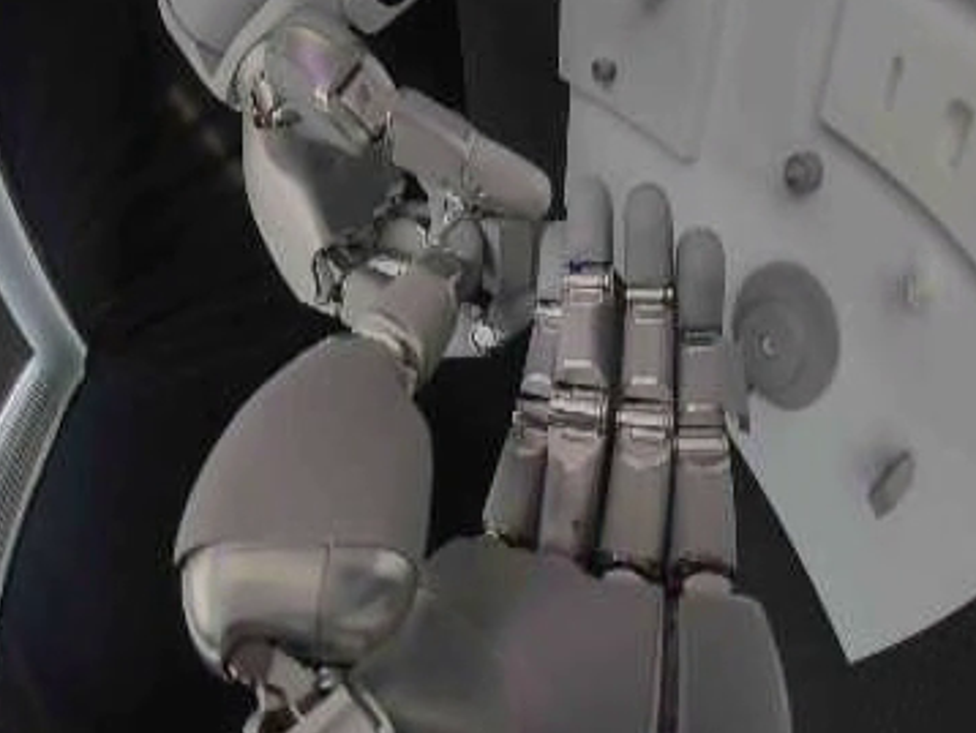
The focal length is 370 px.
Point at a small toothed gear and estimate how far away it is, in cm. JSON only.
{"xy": [786, 339], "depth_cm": 13.6}
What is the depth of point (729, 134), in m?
0.154
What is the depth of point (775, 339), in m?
0.141
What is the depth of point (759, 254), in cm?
15.6
